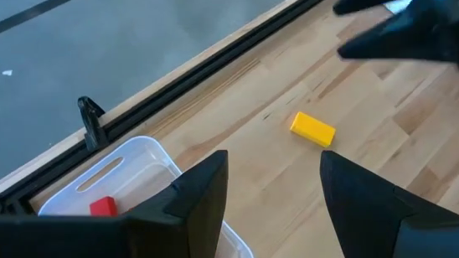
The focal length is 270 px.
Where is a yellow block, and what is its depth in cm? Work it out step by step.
Location: (308, 127)
Edges: (294, 120), (332, 139)
Size in the image = sqrt((332 - 294)^2 + (139 - 120)^2) = 42 px
Physical size: about 6.1 cm
Depth = focal length * physical size / size in the image = 270 * 6.1 / 42 = 39.2 cm
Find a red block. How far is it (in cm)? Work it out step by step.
Location: (104, 206)
Edges: (90, 206), (116, 206)
Size in the image = 116 - 90 = 26 px
Physical size: about 3.1 cm
Depth = focal length * physical size / size in the image = 270 * 3.1 / 26 = 32.2 cm
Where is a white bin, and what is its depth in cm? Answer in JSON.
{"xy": [145, 172], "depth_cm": 36.9}
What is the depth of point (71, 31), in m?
1.462
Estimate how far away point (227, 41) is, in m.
0.448
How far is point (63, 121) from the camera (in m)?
1.277
